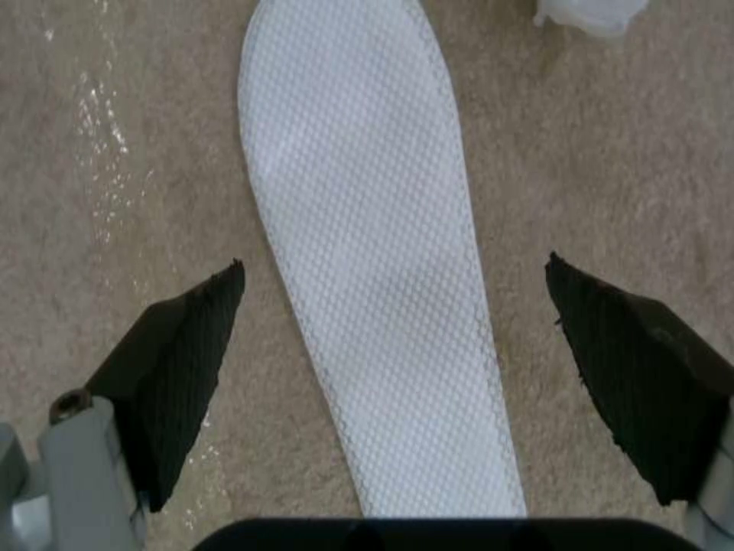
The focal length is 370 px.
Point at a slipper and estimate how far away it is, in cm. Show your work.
Pixel: (367, 230)
Edge pixels: (282, 277), (476, 243)
Apparent size = sqrt((476 - 282)**2 + (277 - 243)**2) = 197 px
Real size ~ 10.6 cm
Depth = focal length * real size / apparent size = 370 * 10.6 / 197 = 19.9 cm
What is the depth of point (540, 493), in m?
0.20
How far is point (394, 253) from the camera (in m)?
0.20
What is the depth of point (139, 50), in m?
0.20
